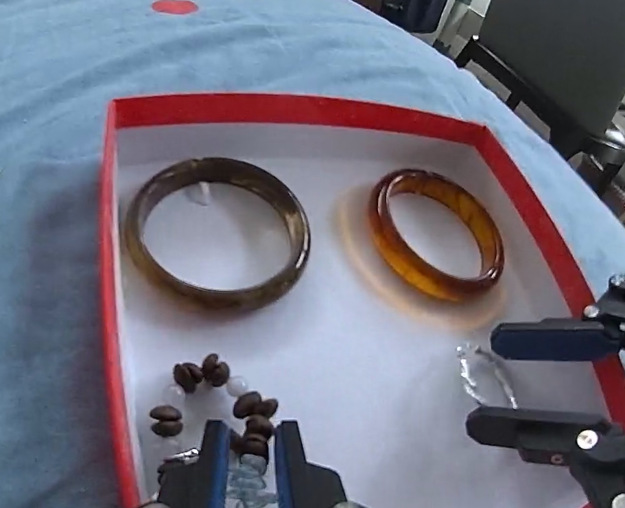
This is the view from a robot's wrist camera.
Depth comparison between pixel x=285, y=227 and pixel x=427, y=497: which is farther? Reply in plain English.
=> Comparing pixel x=427, y=497 and pixel x=285, y=227, the more distant object is pixel x=285, y=227.
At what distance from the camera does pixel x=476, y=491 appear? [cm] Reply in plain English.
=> From the lens, pixel x=476, y=491 is about 13.6 centimeters away.
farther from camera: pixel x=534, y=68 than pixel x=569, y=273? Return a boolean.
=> true
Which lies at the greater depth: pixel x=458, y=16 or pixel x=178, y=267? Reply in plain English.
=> In terms of distance to the camera, between pixel x=458, y=16 and pixel x=178, y=267 the larger belongs to pixel x=458, y=16.
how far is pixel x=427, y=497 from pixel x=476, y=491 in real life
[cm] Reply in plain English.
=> The distance from pixel x=476, y=491 to pixel x=427, y=497 is 2.4 centimeters.
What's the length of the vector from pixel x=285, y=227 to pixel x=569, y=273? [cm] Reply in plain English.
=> As the crow flies, pixel x=285, y=227 to pixel x=569, y=273 is 14.3 centimeters.
